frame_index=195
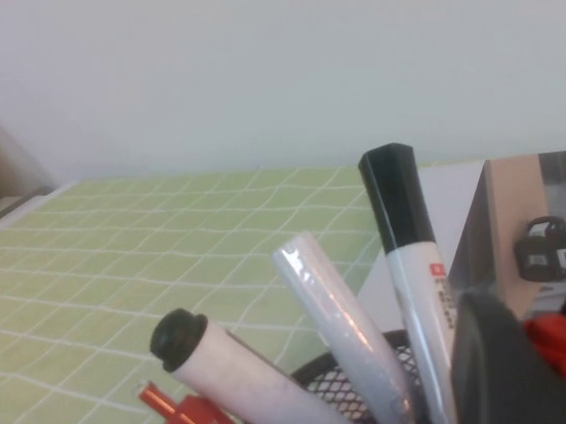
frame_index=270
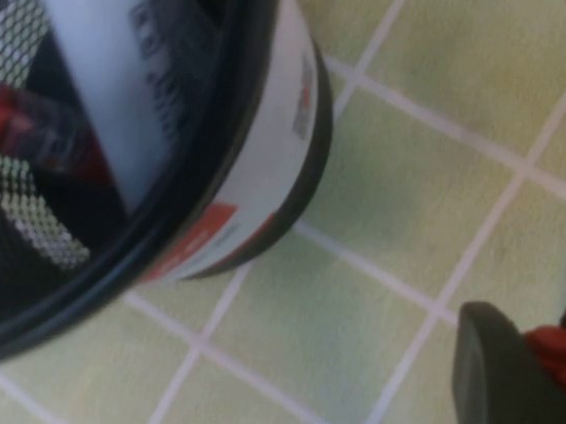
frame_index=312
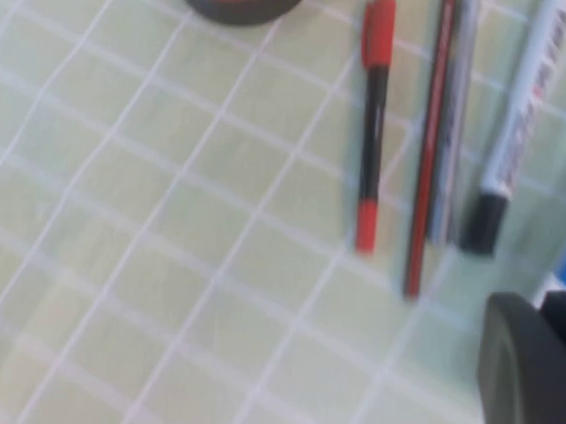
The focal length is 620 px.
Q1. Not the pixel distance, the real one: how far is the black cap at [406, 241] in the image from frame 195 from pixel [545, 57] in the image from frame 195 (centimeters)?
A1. 33.8 centimetres.

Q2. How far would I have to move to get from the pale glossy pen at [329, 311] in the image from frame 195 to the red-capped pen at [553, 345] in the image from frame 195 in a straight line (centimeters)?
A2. 6.2 centimetres.

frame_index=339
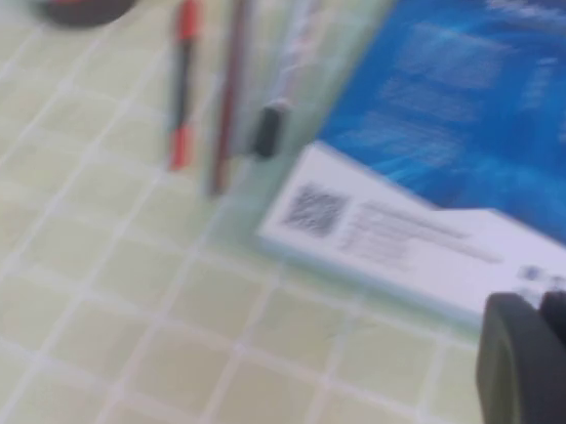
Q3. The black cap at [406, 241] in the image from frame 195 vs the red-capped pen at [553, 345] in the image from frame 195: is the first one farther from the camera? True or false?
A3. True.

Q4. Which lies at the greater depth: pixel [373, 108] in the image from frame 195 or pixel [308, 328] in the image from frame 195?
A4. Pixel [373, 108] in the image from frame 195.

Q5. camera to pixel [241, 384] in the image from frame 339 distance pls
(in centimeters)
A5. 30.4 centimetres.

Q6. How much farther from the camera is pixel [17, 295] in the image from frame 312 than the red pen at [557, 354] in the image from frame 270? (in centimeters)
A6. 24.2 centimetres.

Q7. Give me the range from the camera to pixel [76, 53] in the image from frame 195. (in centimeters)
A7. 69.5 centimetres.

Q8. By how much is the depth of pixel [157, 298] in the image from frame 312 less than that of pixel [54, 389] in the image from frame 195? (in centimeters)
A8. 7.8 centimetres.

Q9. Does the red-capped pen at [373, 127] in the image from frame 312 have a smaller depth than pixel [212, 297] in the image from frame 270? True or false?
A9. False.

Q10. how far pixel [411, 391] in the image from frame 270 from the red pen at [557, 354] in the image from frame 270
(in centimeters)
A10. 7.3 centimetres.

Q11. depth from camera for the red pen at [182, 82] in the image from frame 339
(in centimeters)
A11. 41.1 centimetres.

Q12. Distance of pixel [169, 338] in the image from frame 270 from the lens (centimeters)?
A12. 16.8 centimetres.

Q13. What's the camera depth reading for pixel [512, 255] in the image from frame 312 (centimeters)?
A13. 29.7 centimetres.

